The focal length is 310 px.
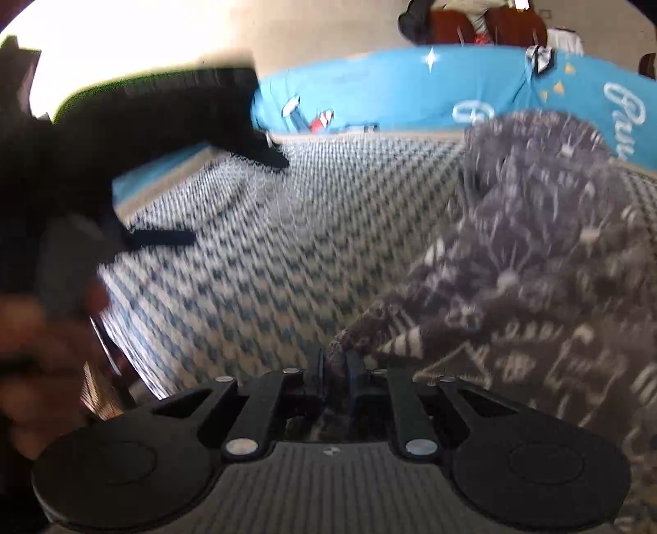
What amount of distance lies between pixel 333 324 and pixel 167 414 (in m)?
0.16

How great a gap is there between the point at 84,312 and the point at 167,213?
0.45 m

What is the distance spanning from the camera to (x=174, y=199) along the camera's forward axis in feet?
1.73

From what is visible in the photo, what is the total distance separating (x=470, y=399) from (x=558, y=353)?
0.295 feet

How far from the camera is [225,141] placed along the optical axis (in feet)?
0.37

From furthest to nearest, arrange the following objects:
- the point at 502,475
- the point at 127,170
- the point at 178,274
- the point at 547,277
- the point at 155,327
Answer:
the point at 178,274, the point at 155,327, the point at 547,277, the point at 127,170, the point at 502,475

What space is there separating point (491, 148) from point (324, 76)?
0.49 meters

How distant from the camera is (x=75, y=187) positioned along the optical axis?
8.5 cm

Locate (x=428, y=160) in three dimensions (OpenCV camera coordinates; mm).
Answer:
(143, -181, 404)

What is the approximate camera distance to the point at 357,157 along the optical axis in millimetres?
469

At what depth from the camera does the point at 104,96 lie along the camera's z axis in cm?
6.5

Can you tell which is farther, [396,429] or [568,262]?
[568,262]

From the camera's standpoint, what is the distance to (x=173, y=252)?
36.9cm

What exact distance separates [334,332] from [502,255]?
0.13m

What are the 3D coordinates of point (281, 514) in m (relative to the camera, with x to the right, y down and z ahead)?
(-0.008, 0.037, 0.039)

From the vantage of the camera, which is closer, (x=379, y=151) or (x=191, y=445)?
(x=191, y=445)

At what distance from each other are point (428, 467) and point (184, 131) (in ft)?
0.41

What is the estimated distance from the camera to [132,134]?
83 mm

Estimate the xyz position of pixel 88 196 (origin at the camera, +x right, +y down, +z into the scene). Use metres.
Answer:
(-0.101, -0.037, 0.095)

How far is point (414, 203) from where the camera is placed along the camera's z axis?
33.0 cm

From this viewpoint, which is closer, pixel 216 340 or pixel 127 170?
pixel 127 170

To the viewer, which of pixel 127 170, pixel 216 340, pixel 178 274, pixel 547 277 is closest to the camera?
pixel 127 170

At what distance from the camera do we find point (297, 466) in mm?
51
